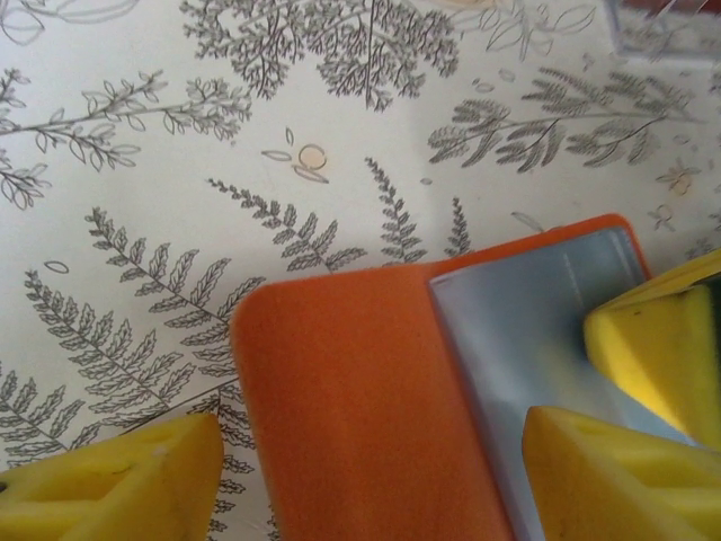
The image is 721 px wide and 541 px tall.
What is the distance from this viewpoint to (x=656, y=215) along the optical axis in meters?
0.147

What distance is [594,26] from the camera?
0.511 ft

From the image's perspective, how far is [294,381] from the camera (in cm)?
10.4

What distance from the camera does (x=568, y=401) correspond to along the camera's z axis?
12.1 cm

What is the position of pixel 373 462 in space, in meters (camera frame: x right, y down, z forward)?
(0.002, 0.046, 0.104)

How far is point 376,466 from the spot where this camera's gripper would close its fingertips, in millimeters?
16

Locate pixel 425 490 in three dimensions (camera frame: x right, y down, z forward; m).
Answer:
(0.015, 0.053, 0.106)

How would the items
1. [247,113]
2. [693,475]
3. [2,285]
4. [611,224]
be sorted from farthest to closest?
[611,224]
[247,113]
[2,285]
[693,475]

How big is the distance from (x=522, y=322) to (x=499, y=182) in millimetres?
44

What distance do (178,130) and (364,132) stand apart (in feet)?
0.165

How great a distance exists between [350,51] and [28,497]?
12.7cm

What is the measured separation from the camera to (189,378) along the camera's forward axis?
0.105 meters

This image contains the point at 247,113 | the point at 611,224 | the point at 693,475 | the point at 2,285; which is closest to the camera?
the point at 693,475

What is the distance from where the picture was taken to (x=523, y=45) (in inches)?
5.77

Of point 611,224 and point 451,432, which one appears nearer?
point 451,432

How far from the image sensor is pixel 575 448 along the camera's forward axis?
7.3 cm

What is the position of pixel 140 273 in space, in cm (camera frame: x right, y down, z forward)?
(-5.5, 0.1, 10.6)

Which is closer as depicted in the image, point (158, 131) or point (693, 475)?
point (693, 475)

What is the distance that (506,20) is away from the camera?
14.7cm

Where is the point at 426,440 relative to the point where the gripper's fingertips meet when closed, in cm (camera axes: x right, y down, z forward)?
(1.4, 0.8, 1.5)

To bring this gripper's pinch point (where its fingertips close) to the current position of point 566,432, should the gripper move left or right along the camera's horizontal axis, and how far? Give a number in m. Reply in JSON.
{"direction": "right", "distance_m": 0.034}

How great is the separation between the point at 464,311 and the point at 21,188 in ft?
0.373

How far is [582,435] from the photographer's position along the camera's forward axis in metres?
0.076

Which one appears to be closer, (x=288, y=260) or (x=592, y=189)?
(x=288, y=260)

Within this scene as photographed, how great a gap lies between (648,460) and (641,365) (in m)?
0.038

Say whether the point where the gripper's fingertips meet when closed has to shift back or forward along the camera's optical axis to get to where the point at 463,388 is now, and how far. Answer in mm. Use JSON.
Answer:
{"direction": "forward", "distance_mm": 21}

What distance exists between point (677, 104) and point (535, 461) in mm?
146
